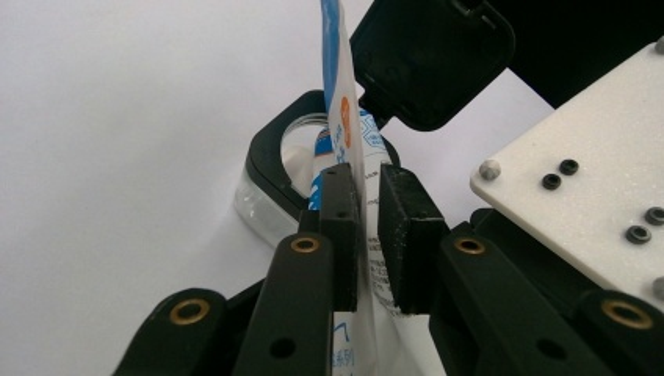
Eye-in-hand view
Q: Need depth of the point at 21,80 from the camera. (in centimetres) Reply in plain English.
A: The point at 21,80 lies at roughly 22cm from the camera.
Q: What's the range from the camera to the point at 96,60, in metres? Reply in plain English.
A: The point at 96,60 has a depth from the camera of 0.25m.
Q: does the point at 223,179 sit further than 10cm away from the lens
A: Yes
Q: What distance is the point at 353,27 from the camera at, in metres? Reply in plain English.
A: The point at 353,27 lies at roughly 0.36m from the camera.
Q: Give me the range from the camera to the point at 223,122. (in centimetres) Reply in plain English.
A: The camera sees the point at 223,122 at a depth of 26cm.
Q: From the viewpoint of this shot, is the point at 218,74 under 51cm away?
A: Yes
